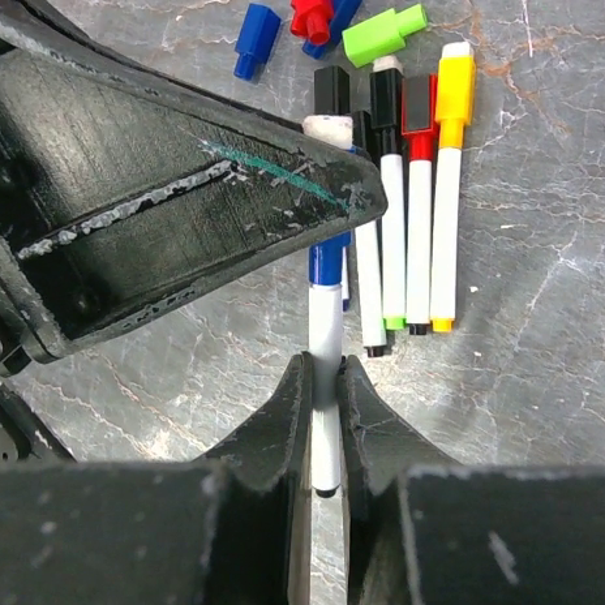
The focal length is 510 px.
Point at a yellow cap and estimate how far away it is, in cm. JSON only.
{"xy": [457, 68], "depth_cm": 19.5}
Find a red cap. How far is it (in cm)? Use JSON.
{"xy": [421, 88], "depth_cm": 20.1}
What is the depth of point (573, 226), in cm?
18.7
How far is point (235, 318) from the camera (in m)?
0.26
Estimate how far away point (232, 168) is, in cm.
10.9
